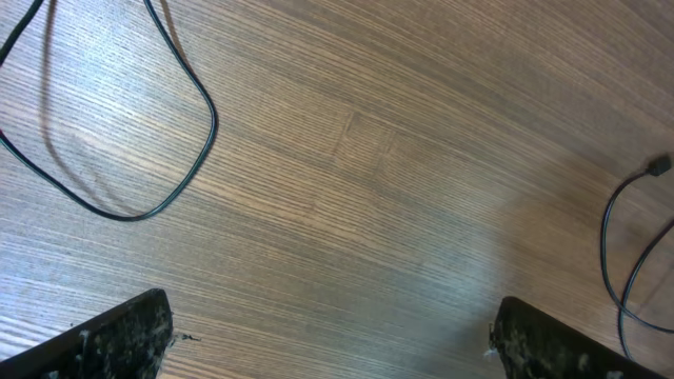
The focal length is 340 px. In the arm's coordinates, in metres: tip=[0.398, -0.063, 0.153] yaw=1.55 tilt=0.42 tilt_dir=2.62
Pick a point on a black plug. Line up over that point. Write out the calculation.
Black plug: at (658, 167)
Spot straight below the gripper: (289, 215)
Offset right in the picture ≈ 0.352 m
Offset up in the picture ≈ 0.036 m
Picture right, in the arm's axes = (cos(yaw), sin(yaw)) = (cos(1.55), sin(1.55)) = (0.021, 1.000)
Picture up, in the arm's axes = (-sin(yaw), cos(yaw)) = (-1.000, 0.021)
Move = offset right * picture right + offset up * picture up = 0.352 * (0.021, 1.000) + 0.036 * (-1.000, 0.021) = (-0.029, 0.353) m
Goal = tip + move = (0.398, -0.063) + (-0.029, 0.353) = (0.369, 0.290) m
Length of the move = sqrt((-0.029)^2 + 0.353^2) = 0.354 m
Lined up before moving (within 0.02 m)? 0.354 >= 0.02, so no
